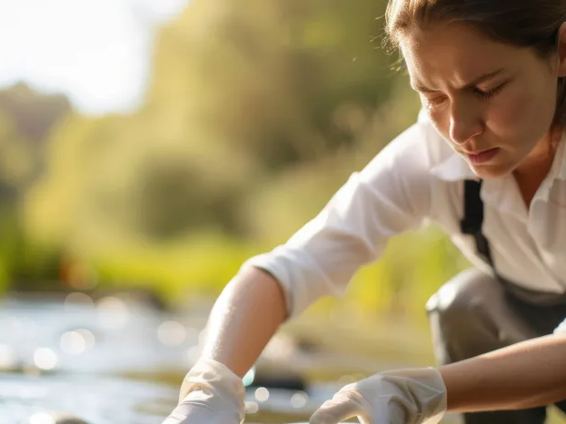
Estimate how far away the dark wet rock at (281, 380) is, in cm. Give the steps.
Edge pixels: (247, 385), (307, 389)
Physical size ≈ 16.7 cm
Apparent size = √((307 - 247)² + (389 - 385)²) = 60 px
Focal length ≈ 920 px
Distance from the camera = focal length · physical size / apparent size = 920 · 16.7 / 60 = 256.1 cm
